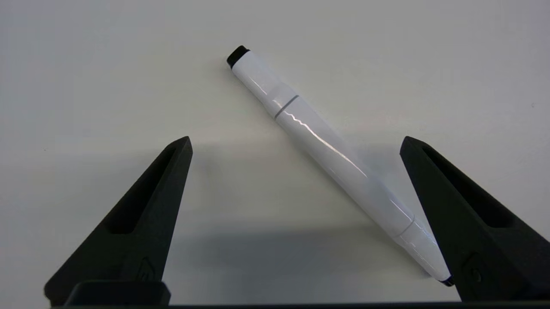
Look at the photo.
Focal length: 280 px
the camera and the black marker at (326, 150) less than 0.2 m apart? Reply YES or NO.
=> YES.
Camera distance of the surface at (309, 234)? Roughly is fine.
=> Approximately 15 cm.
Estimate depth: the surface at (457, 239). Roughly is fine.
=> Approximately 8 cm.
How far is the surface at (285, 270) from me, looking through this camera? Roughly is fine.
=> Approximately 15 cm.
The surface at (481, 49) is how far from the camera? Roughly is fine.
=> Approximately 15 cm.
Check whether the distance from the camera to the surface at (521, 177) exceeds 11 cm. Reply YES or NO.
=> YES.
